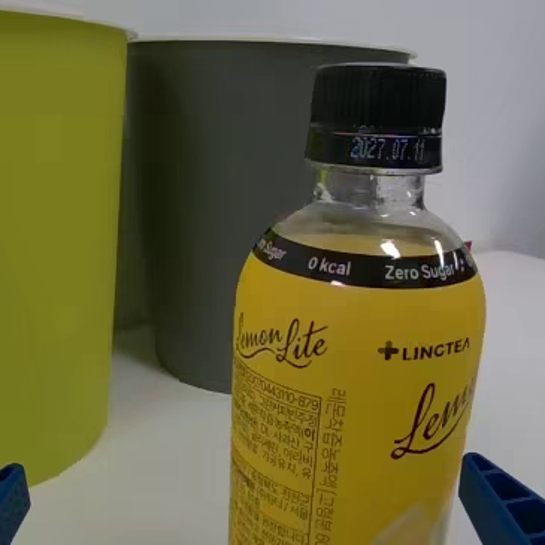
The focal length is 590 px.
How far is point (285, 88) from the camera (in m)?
0.325
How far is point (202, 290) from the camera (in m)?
0.387
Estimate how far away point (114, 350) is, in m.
0.478
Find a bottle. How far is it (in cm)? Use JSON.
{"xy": [350, 456], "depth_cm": 13.2}
